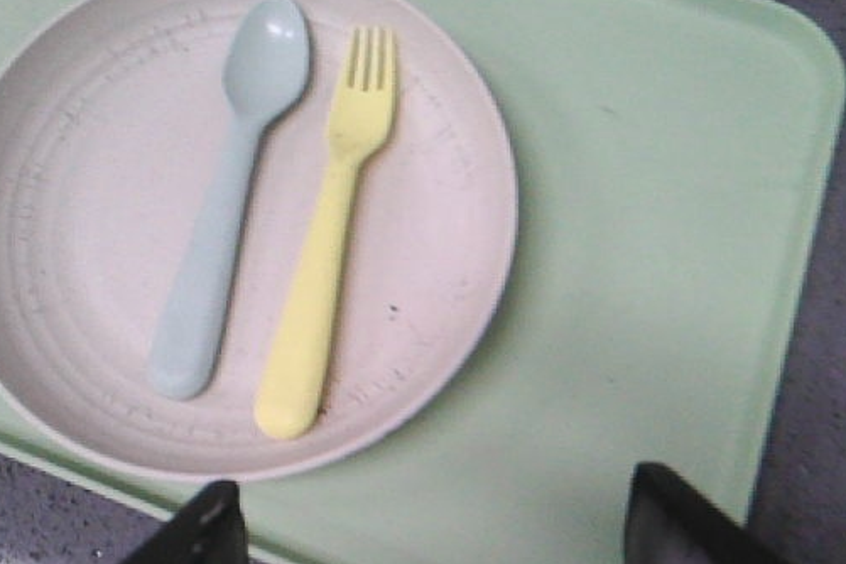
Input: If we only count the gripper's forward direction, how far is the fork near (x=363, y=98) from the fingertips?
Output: ~234 millimeters
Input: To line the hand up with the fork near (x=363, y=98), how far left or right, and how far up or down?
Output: 31 millimeters left, then 33 millimeters up
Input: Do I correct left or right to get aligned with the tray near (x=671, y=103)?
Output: Right
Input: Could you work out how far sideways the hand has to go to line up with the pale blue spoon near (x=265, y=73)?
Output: 69 millimeters left
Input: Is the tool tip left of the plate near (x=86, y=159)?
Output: No
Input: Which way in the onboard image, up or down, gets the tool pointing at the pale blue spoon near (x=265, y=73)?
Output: Up
